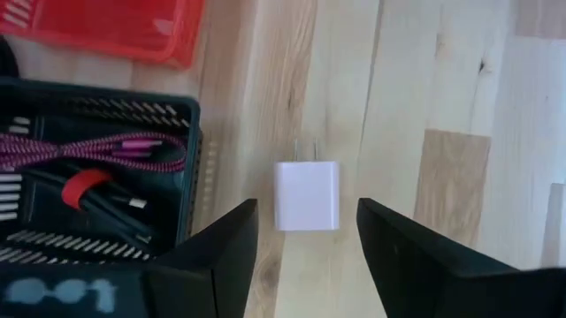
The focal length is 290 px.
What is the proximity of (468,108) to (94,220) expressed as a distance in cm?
27.4

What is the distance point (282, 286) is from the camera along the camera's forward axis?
20.3cm

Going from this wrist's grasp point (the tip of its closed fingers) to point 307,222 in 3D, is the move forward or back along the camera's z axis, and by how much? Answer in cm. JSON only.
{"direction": "forward", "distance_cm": 6.6}

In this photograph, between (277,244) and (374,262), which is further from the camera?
(277,244)

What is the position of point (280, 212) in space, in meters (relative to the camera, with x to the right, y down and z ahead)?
(-0.003, 0.031, 0.178)

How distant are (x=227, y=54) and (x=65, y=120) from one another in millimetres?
129

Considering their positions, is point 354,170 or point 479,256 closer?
point 479,256

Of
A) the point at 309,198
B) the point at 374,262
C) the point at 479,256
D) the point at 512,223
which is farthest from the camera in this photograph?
the point at 512,223

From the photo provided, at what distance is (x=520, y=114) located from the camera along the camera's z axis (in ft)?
0.649

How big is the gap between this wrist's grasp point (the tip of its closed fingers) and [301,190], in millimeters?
66

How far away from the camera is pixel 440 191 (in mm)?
199

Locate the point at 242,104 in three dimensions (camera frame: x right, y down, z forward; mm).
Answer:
(-31, -41, 207)

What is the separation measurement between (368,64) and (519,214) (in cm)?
14.8

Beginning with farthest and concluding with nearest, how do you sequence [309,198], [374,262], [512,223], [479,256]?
1. [512,223]
2. [309,198]
3. [374,262]
4. [479,256]

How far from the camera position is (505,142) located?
0.198 meters

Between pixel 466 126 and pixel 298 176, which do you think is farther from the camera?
pixel 466 126

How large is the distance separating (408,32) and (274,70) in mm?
99

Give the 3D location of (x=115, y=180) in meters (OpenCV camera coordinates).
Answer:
(-0.118, 0.013, 0.197)

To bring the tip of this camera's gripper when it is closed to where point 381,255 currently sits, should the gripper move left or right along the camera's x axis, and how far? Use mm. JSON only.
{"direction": "right", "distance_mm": 19}

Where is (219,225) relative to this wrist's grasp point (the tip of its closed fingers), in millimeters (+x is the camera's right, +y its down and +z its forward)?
(-28, -1, -30)

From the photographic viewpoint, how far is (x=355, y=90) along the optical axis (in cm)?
20.3

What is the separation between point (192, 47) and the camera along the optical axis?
0.200 meters

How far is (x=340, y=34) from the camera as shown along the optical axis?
0.204 metres

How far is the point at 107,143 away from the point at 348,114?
16.0 centimetres

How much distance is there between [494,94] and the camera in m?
0.199

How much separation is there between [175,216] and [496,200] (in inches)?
8.84

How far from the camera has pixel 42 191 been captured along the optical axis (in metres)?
0.205
